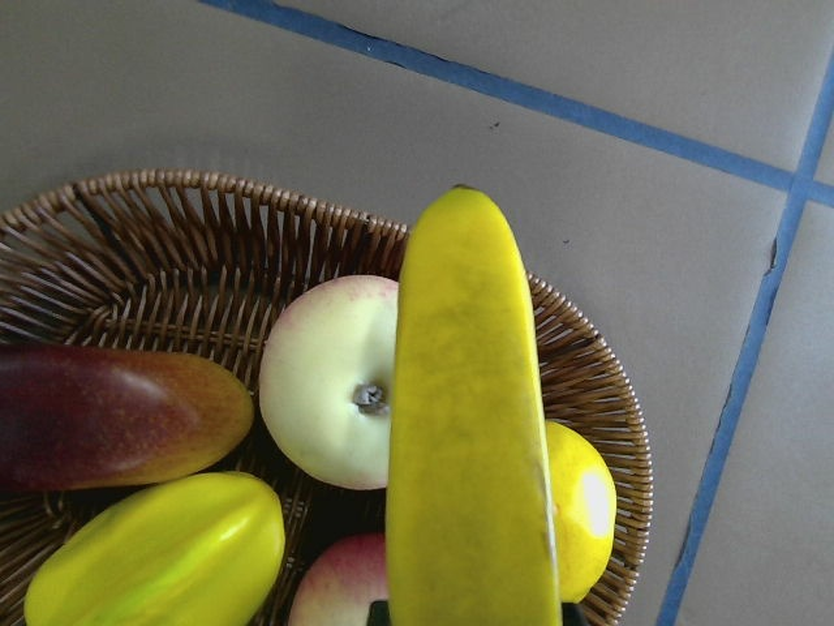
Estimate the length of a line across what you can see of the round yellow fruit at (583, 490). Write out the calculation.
Real size ≈ 5.9 cm
Endpoints: (578, 433), (592, 586)
Size in the image = sqrt((592 - 578)^2 + (586 - 433)^2) = 154 px
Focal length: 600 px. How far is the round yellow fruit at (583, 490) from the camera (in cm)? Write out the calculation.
Distance = focal length * real size / size in the image = 600 * 5.9 / 154 = 23.0 cm
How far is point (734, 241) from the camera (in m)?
0.30
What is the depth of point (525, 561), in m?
0.10
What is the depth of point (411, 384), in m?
0.12
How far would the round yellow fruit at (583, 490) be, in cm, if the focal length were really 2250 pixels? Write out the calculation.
Distance = focal length * real size / size in the image = 2250 * 5.9 / 154 = 86.2 cm
